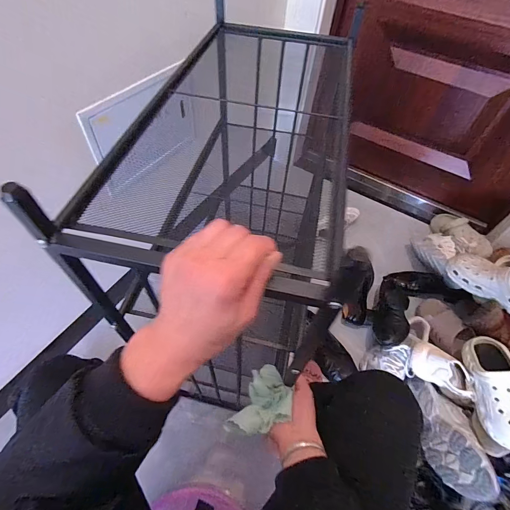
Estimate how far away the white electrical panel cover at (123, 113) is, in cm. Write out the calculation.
Endpoints: (92, 155), (192, 104)
Actual size ≈ 27.8 cm
Size in pixels = √((192 - 92)² + (155 - 104)²) = 112 px
Focal length ≈ 300 px
Depth = focal length · actual size / size in pixels = 300 · 27.8 / 112 = 74.5 cm
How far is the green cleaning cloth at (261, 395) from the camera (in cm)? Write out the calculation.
Endpoints: (274, 366), (242, 431)
Actual size ≈ 11.0 cm
Size in pixels = √((274 - 242)² + (431 - 366)²) = 72 px
Depth = focal length · actual size / size in pixels = 300 · 11.0 / 72 = 45.8 cm
